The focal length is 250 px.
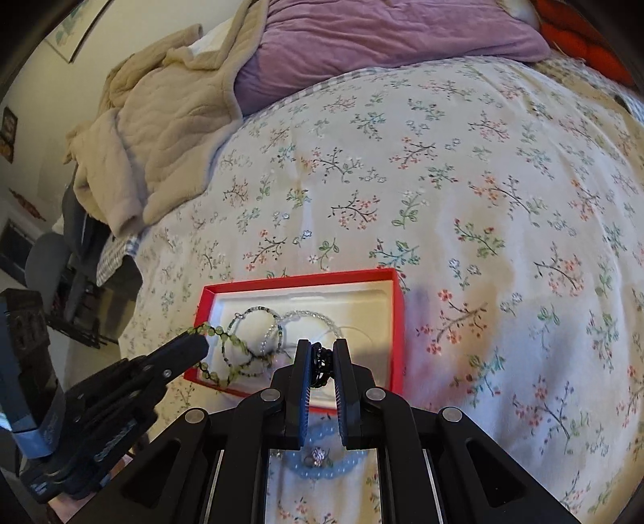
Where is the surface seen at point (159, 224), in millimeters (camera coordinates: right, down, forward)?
(-368, -133, 462)

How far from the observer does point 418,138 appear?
25.2cm

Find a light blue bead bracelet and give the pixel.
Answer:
(322, 472)

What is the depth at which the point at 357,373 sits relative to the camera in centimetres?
9.6

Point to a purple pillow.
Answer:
[382, 32]

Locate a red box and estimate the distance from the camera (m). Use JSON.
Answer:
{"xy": [398, 322], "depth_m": 0.148}

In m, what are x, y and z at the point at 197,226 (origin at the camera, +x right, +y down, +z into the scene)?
(-0.234, -0.106, 0.410)

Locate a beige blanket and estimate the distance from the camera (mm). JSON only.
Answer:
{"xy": [160, 133], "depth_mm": 484}

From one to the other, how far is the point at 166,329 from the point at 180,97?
60.2 cm

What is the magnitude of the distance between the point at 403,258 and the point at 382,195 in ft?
0.26

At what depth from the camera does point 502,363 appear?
0.449 ft

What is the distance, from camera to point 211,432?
6.3 cm

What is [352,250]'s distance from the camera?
9.36 inches

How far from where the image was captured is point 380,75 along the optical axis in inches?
12.02

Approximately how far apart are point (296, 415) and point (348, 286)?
4.54 inches

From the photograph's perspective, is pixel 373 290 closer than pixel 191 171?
Yes

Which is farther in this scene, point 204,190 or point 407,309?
point 204,190

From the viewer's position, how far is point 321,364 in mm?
118

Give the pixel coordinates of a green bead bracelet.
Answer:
(226, 334)

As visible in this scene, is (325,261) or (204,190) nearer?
(325,261)

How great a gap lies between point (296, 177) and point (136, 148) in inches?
23.87

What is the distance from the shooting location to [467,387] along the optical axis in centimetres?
14.4
